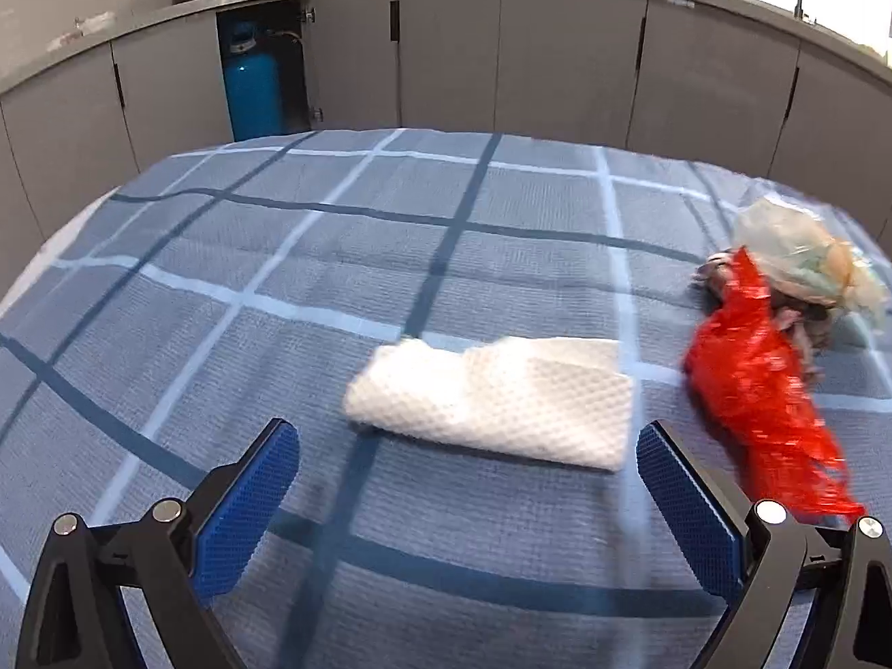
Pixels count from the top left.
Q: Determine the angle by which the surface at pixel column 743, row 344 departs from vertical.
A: roughly 57°
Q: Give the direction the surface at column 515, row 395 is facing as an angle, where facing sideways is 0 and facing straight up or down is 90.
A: roughly 78°
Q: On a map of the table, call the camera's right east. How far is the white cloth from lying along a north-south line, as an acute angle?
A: roughly 76°
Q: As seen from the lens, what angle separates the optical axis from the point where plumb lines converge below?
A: roughly 44°
